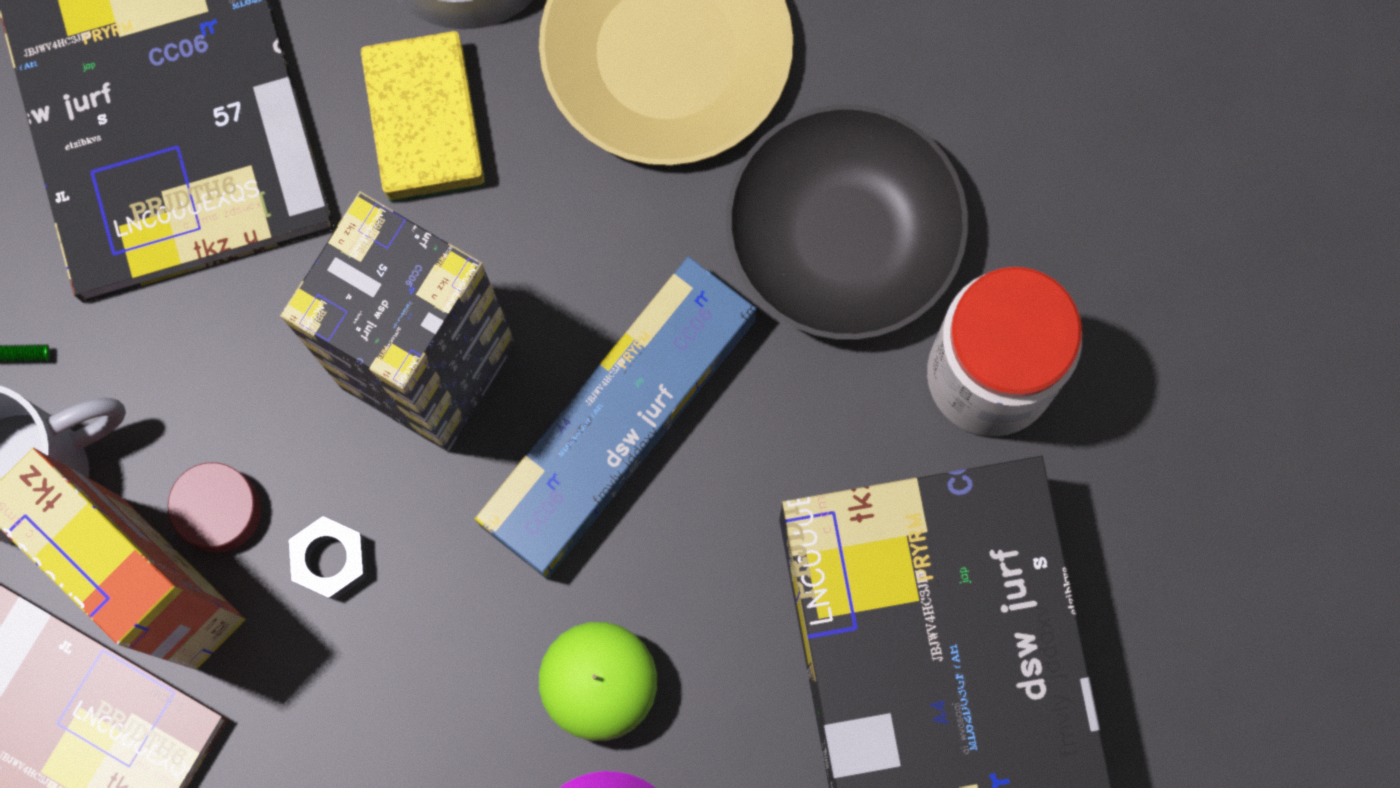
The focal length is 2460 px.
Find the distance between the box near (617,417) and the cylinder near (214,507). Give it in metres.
0.2 meters
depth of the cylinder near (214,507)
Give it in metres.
1.4 meters
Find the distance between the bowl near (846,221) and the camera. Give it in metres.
1.4 meters
